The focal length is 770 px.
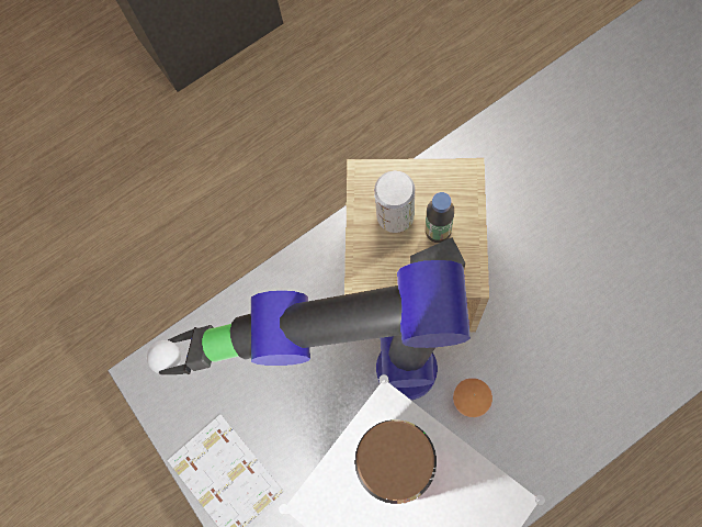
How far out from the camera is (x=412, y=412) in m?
0.937

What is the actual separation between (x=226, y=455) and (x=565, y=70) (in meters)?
1.097

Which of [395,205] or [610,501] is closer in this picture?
[395,205]

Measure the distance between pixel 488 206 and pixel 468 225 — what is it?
1.000 ft

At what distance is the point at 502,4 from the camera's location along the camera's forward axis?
2.596 meters

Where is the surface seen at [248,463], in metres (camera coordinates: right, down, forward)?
(-0.198, 0.387, 1.499)

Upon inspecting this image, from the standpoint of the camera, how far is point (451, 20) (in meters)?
2.591

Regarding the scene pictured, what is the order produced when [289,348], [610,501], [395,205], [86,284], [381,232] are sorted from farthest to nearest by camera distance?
1. [86,284]
2. [610,501]
3. [381,232]
4. [395,205]
5. [289,348]

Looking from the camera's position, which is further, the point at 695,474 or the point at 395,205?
the point at 695,474

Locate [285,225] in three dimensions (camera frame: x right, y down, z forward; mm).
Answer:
(-203, -118, 2409)

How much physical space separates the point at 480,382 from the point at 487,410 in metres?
0.053

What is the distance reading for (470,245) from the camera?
133.9 cm

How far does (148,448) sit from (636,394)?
1.378 meters

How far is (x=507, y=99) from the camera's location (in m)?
1.710

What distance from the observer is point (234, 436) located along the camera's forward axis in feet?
4.975

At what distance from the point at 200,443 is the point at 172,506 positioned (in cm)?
76.6

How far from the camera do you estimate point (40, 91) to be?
8.577 ft

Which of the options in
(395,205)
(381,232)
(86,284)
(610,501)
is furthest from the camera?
(86,284)

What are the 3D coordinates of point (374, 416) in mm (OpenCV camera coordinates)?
(29, 185, 938)

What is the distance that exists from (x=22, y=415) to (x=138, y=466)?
0.390 meters

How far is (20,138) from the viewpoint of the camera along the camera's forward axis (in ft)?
8.414

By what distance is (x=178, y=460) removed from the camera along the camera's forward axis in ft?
4.953

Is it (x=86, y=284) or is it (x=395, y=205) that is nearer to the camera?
(x=395, y=205)
